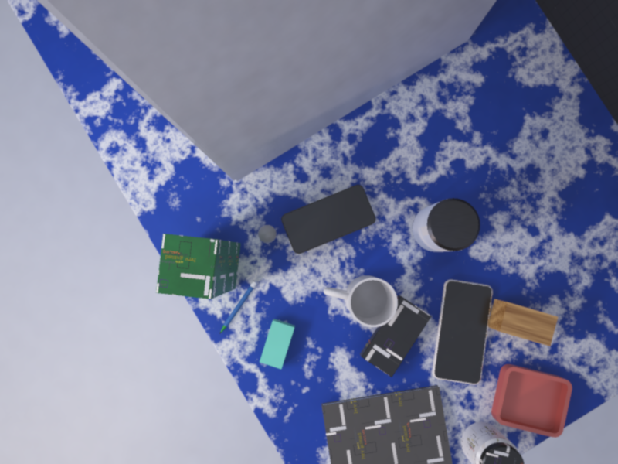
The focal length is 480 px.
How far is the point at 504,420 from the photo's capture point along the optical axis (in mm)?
750

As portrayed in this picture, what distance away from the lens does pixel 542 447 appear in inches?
56.16

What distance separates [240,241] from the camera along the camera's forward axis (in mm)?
782

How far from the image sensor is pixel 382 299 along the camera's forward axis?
2.528ft

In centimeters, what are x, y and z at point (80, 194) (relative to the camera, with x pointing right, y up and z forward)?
(-69.9, 11.5, 147.9)

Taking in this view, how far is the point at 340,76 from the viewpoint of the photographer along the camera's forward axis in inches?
23.03

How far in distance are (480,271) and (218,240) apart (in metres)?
0.428

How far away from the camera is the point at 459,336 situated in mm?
762

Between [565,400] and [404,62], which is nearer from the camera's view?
[404,62]

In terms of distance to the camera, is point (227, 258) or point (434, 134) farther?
point (434, 134)

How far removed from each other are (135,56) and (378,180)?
0.525m

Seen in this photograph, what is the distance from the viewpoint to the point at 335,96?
25.75 inches

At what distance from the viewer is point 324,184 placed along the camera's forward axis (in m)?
0.784

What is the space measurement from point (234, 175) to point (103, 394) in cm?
103.9

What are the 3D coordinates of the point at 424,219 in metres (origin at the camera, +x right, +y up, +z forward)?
(0.166, 0.018, 0.694)

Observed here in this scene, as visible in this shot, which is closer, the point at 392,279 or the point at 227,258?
the point at 227,258

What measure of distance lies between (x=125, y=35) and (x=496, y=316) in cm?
65.7

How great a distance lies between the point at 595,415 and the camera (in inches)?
56.26

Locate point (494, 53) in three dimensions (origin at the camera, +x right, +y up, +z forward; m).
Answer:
(0.303, 0.292, 0.791)

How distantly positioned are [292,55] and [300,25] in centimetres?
4.7

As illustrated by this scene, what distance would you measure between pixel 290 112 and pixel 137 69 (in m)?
0.298
